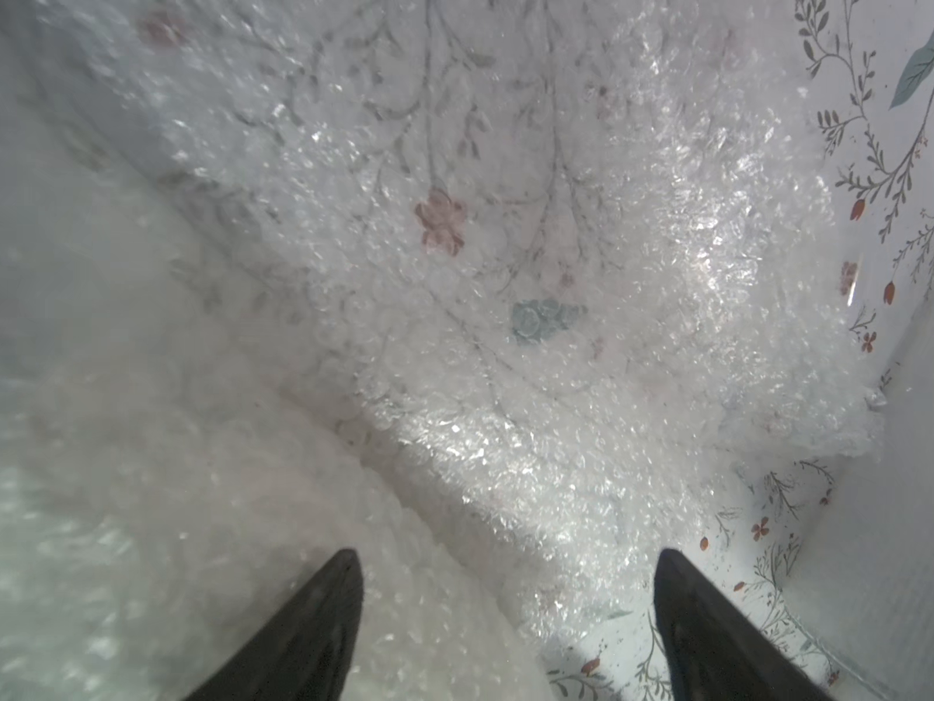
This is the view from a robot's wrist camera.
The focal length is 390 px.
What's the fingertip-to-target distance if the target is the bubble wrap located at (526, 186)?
10.9 cm.
